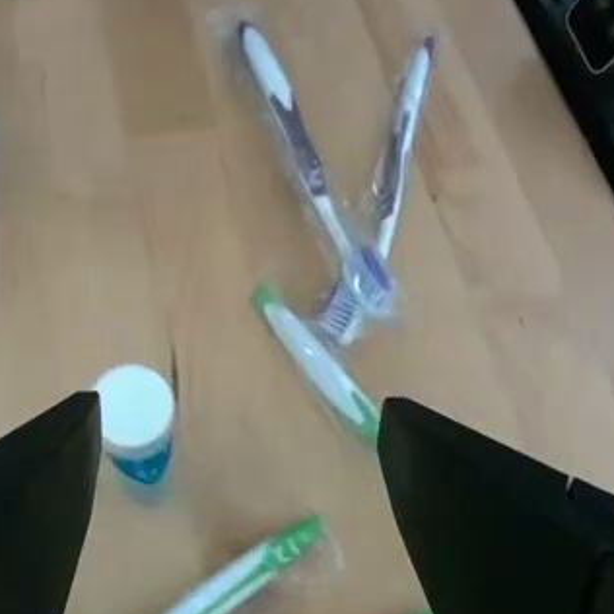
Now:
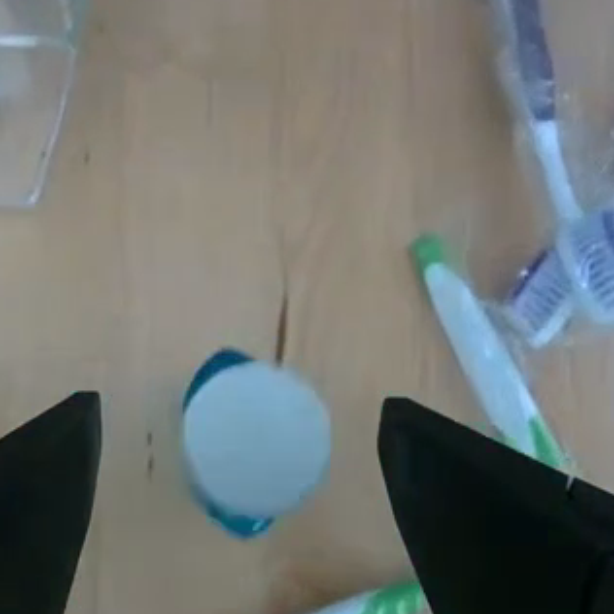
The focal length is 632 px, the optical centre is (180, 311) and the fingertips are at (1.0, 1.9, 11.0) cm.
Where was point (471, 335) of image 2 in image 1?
[300, 344]
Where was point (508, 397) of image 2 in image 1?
[334, 381]
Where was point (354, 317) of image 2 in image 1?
[222, 350]
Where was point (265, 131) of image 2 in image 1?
[136, 237]
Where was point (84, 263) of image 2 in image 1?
[25, 353]
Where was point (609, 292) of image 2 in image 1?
[374, 297]
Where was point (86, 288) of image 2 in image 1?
[29, 370]
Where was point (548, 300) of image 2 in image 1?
[345, 311]
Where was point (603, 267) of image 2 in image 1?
[367, 281]
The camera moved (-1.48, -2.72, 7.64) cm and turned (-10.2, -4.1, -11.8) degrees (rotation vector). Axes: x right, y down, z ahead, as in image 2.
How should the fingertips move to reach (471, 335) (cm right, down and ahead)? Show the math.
Same point in image 1: (300, 344)
Lens distortion: small
Without the rotation = (300, 344) rotated by (10.2, 4.1, 11.8) degrees = (350, 261)
Parallax in x = 350 - 471 = -121 px
Pixels from centre = 350 - 180 = 170 px
Depth = (focal length · move right - pixels from centre · move ahead) / parallax = (632 · (-1.48) - 170 · 7.64) / (-121) = (-935.36 - 1298.8) / (-121) = -2234.16 / (-121) = 18.5 cm
Right of the camera = (x - centre x) · depth / focal length = (471 - 180) · 18.5 / 632 = 8.5 cm
Down from the camera = (y - centre y) · depth / focal length = (335 - 311) · 18.5 / 632 = 0.7 cm
From the fingertips = (right, down, depth) - fingertips = (8.5, 0.7, 18.5) - (1.0, 1.9, 11.0) = (7.5, -1.2, 7.5) cm
Is that point where the fingertips would close? no
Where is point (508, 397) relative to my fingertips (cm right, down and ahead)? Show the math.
Same point in image 1: (334, 381)
Lens distortion: small
Without the rotation = (334, 381) rotated by (10.2, 4.1, 11.8) degrees = (375, 304)
Parallax in x = 375 - 508 = -133 px
Pixels from centre = 375 - 180 = 195 px
Depth = (focal length · move right - pixels from centre · move ahead) / parallax = (632 · (-1.48) - 195 · 7.64) / (-133) = (-935.36 - 1489.8) / (-133) = -2425.16 / (-133) = 18.2 cm
Right of the camera = (x - centre x) · depth / focal length = (508 - 180) · 18.2 / 632 = 9.4 cm
Down from the camera = (y - centre y) · depth / focal length = (397 - 311) · 18.2 / 632 = 2.5 cm
From the fingertips = (right, down, depth) - fingertips = (9.4, 2.5, 18.2) - (1.0, 1.9, 11.0) = (8.4, 0.6, 7.2) cm
Is that point where the fingertips would close? no
